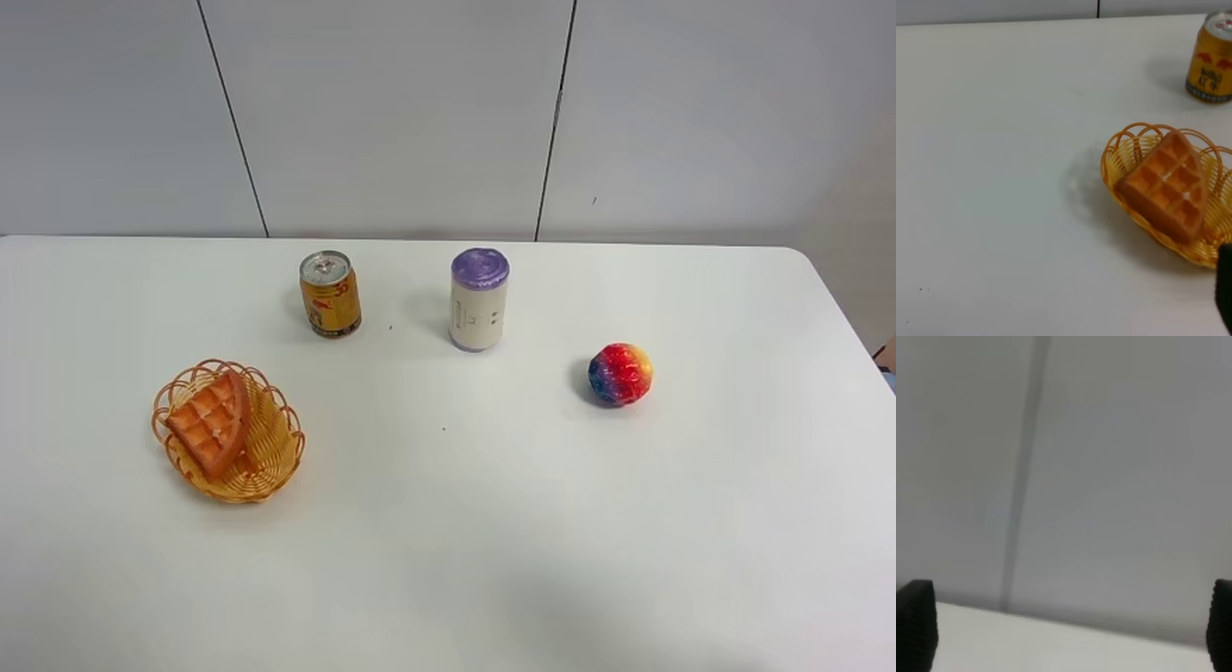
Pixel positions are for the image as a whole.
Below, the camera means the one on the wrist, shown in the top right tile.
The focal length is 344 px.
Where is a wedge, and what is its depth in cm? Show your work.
Location: (1166, 185)
Opposite edges: (1147, 220), (1201, 165)
Apparent span = sqrt((1201 - 1147)^2 + (220 - 165)^2) = 77 px
Actual span: about 8.4 cm
Distance from the camera = focal length * actual span / apparent span = 344 * 8.4 / 77 = 37.5 cm
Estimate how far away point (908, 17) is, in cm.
67.5
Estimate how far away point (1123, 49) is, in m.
0.60
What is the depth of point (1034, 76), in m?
0.57
